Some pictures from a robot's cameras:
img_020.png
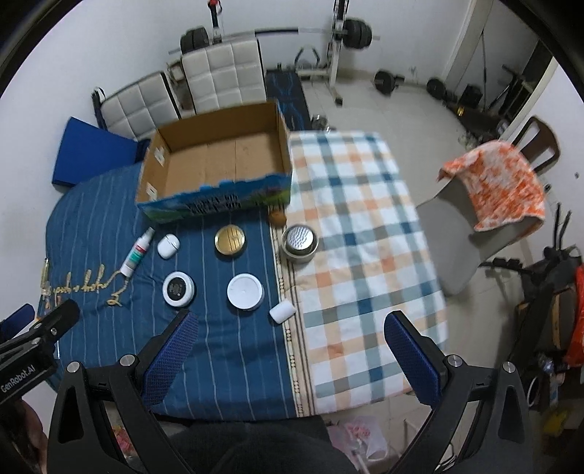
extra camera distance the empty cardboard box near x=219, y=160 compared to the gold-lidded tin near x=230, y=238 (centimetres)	9.2
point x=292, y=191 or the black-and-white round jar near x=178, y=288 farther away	point x=292, y=191
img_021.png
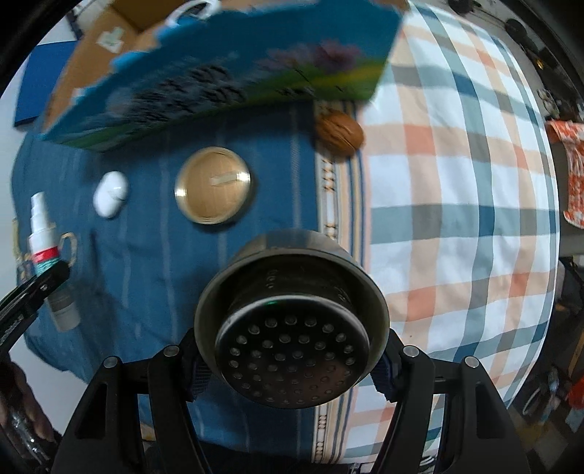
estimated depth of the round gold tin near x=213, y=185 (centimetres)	17.5
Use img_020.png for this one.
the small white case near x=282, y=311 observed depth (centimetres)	39.8
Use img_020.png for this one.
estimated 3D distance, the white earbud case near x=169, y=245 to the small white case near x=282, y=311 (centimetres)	28.6
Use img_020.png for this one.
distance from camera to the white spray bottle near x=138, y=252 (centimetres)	43.8
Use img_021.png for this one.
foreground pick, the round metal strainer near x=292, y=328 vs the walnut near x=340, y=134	round metal strainer
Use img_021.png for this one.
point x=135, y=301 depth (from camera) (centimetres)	20.9
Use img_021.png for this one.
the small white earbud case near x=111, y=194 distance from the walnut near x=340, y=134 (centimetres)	24.1
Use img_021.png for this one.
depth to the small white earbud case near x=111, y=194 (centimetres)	18.5
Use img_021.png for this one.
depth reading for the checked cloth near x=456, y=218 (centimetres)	15.6
